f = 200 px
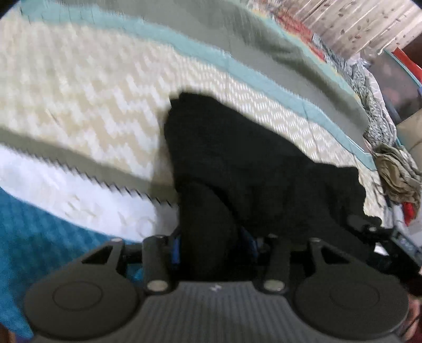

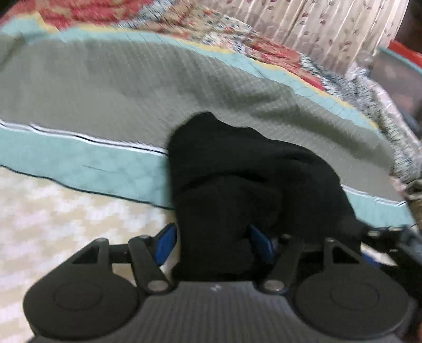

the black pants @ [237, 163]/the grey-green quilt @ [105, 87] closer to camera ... black pants
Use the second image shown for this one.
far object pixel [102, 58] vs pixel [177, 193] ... pixel [102, 58]
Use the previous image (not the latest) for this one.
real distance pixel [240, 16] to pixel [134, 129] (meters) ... 0.48
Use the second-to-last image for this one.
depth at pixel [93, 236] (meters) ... 0.12
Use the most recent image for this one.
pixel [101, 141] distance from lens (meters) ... 0.23
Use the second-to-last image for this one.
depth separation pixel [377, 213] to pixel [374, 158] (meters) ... 0.16
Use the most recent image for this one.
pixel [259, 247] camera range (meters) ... 0.12
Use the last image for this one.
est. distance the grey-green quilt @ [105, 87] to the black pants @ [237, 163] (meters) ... 0.30
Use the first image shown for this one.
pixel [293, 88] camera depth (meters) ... 0.46
